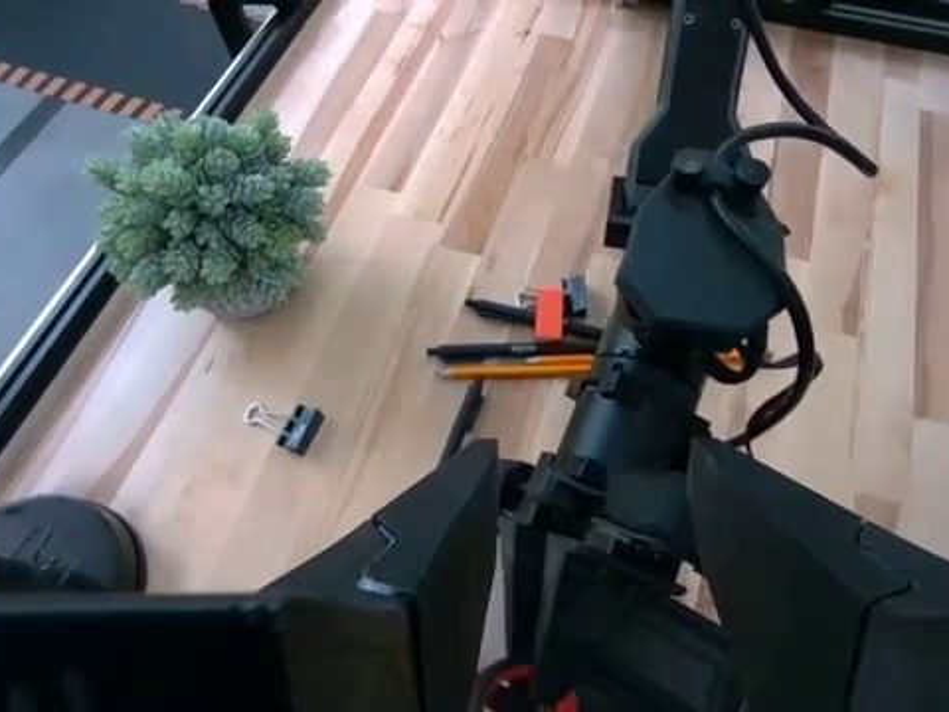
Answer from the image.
How deep is the orange-black marker relative to the fingertips, in the gripper's pointing direction, in m?
=> Still 0.375 m.
